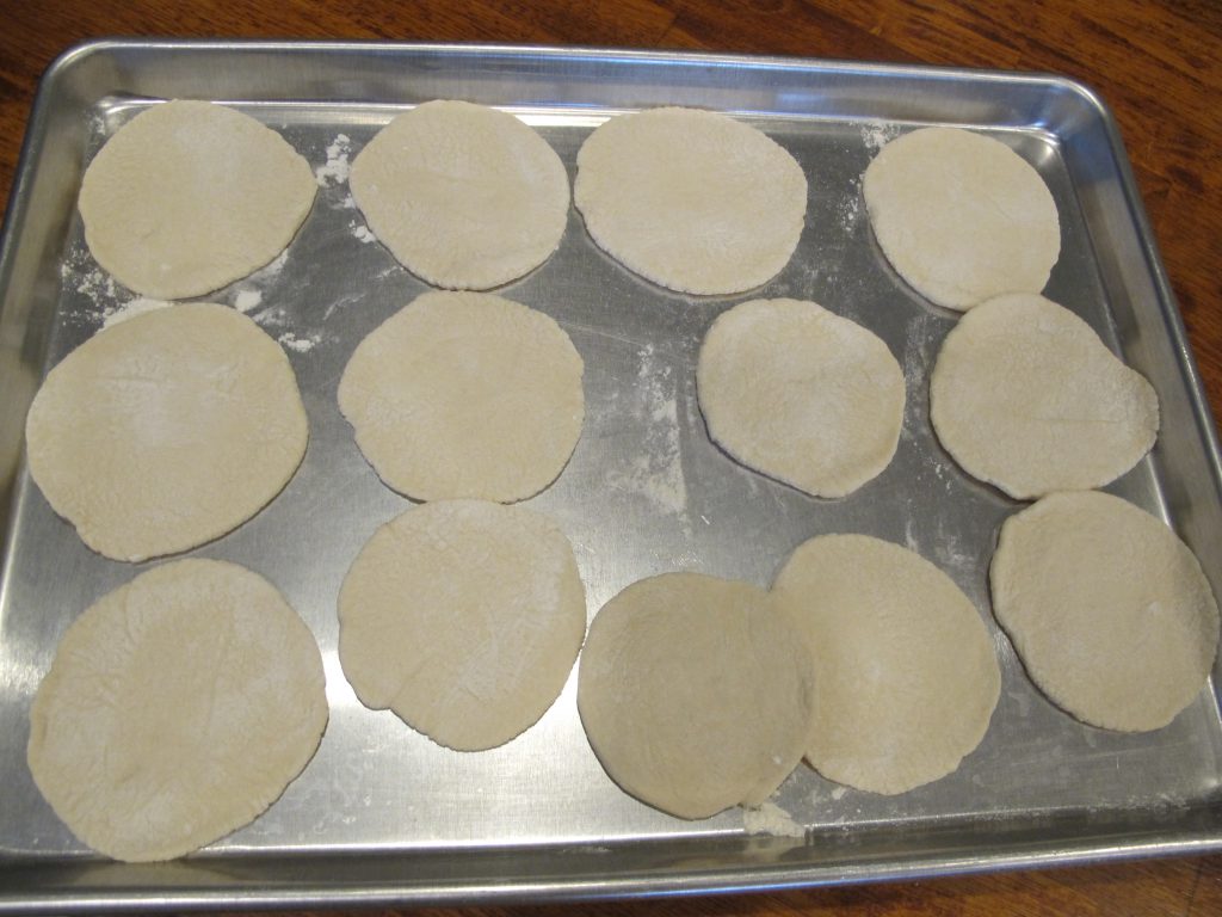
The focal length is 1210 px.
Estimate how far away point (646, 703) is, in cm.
43.8
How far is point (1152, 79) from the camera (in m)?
0.579
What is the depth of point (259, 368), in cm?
47.3
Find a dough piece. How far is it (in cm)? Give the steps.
Position in the image: (176, 712)
Edge pixels: (68, 826), (284, 602)
Span in pixels = √((284 − 68)² + (826 − 602)²) = 311 px
Actual span ≈ 11.0 cm
Depth = focal length × actual span / span in pixels = 1210 × 11.0 / 311 = 42.8 cm
